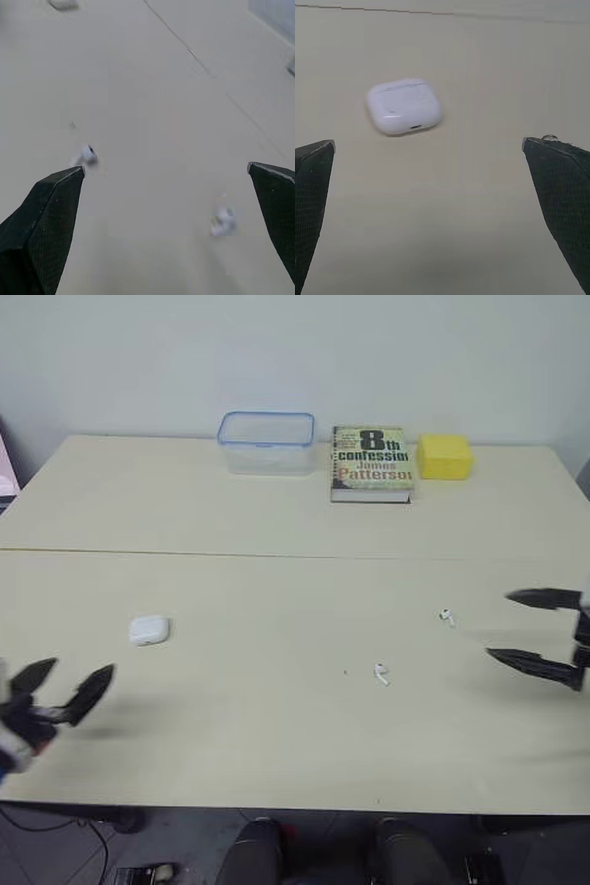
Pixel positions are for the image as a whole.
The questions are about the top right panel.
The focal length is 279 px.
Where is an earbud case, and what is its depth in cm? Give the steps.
Position in the image: (403, 106)
Endpoints: (370, 114), (437, 98)
Apparent size = √((437 − 370)² + (114 − 98)²) = 69 px
Physical size ≈ 5.3 cm
Distance from the camera = focal length × physical size / apparent size = 279 × 5.3 / 69 = 21.4 cm
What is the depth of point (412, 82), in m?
0.220
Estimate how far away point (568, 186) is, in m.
0.074
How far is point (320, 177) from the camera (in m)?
0.087
